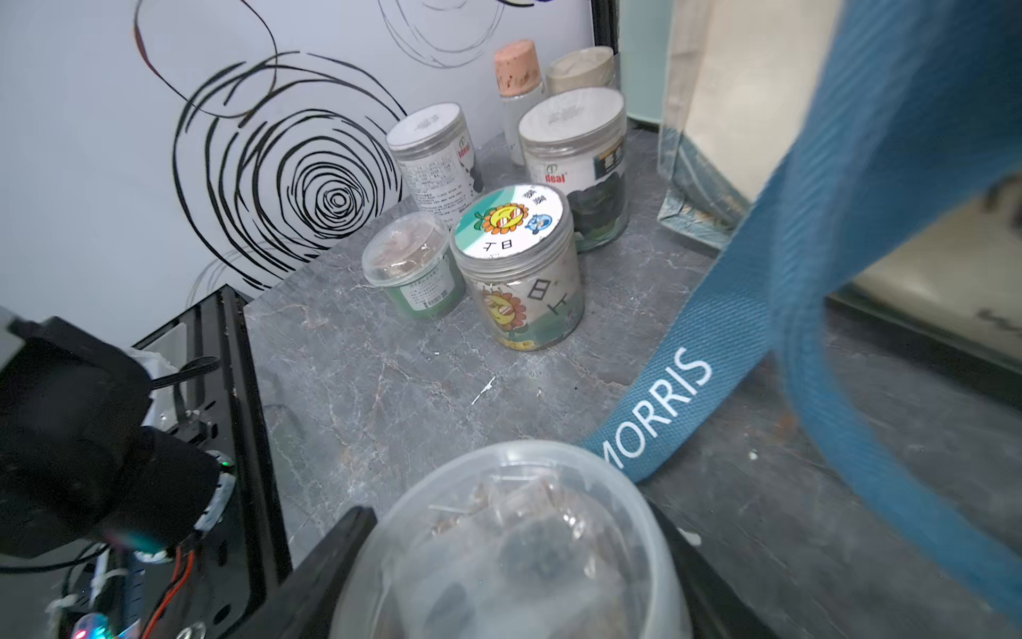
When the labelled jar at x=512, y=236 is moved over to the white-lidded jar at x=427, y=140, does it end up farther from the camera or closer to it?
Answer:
farther
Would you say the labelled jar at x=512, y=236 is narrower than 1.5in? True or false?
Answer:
False
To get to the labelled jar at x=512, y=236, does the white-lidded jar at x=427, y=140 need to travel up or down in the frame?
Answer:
down
